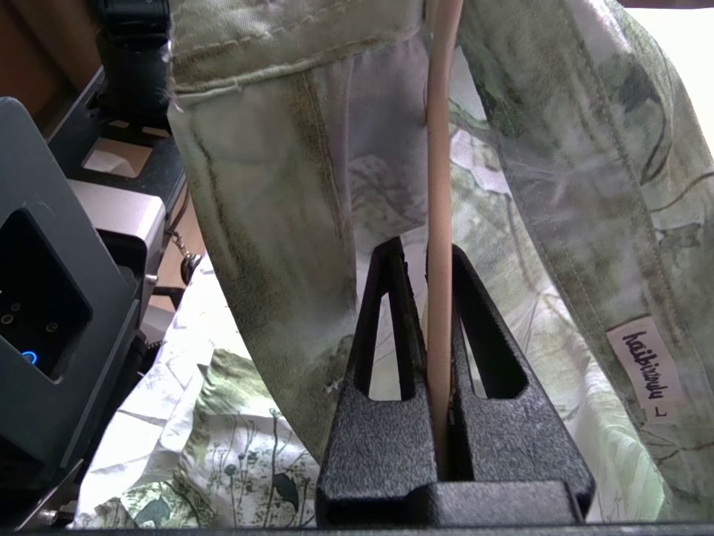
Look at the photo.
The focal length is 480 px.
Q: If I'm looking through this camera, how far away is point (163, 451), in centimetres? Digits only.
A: 34.6
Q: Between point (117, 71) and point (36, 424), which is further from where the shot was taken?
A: point (117, 71)
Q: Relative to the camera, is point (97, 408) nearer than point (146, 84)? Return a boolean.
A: true
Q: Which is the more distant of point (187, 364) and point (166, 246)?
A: point (166, 246)
